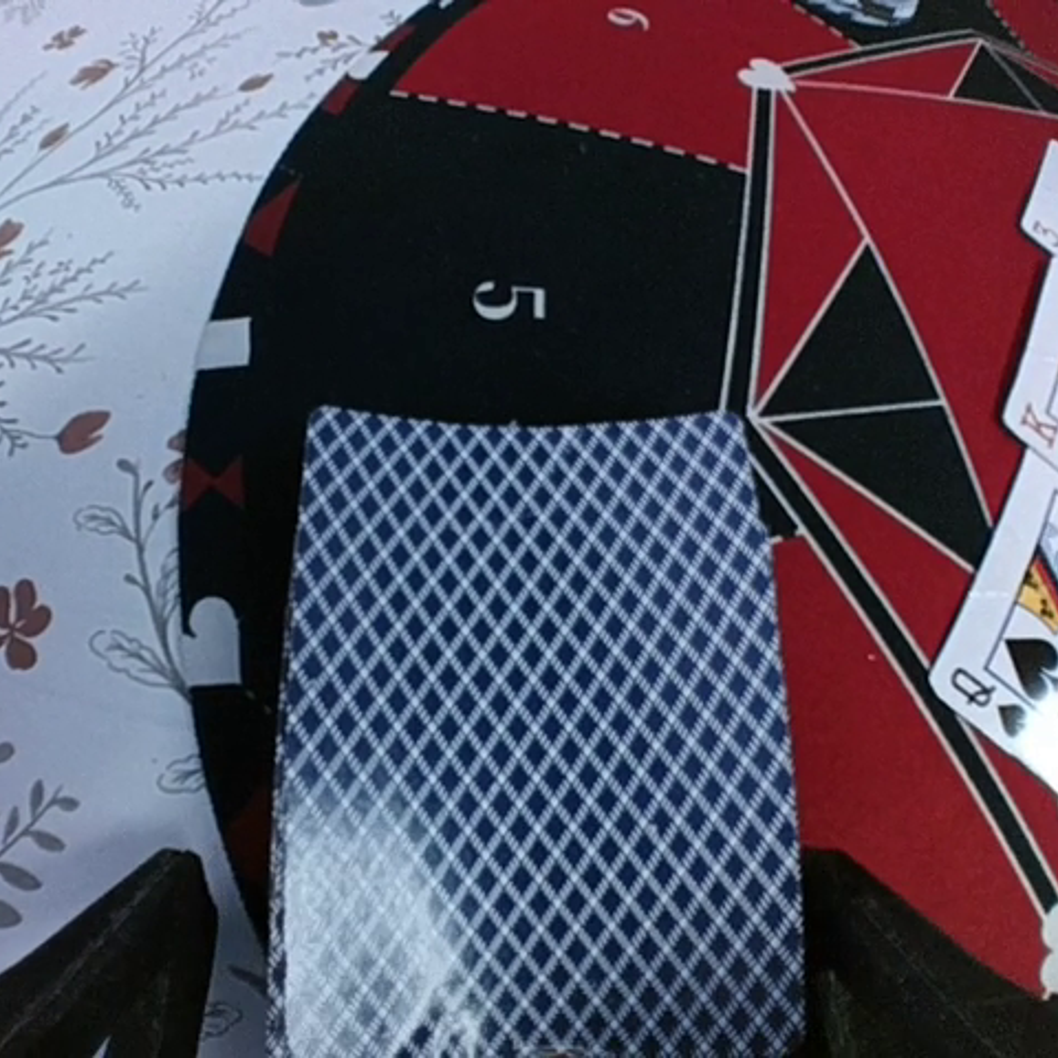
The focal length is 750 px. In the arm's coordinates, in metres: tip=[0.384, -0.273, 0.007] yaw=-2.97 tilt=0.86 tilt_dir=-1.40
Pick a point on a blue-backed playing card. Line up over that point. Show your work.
Blue-backed playing card: pixel (538, 728)
Spot straight below the gripper: (500, 899)
Gap right in the picture ≈ 0.005 m
Gap up in the picture ≈ 0.022 m
Picture right, in the arm's axes = (cos(yaw), sin(yaw)) = (cos(-2.97), sin(-2.97)) = (-0.985, -0.171)
Picture up, in the arm's axes = (-sin(yaw), cos(yaw)) = (0.171, -0.985)
Move = gap right × picture right + gap up × picture up = 0.005 × (-0.985, -0.171) + 0.022 × (0.171, -0.985) = (-0.001, -0.023) m
Goal = tip + move = (0.384, -0.273) + (-0.001, -0.023) = (0.383, -0.296) m
Distance to move = √((-0.001)² + (-0.023)²) = 0.023 m
Lined up before moving (within 0.02 m)? 0.023 ≥ 0.02, so no
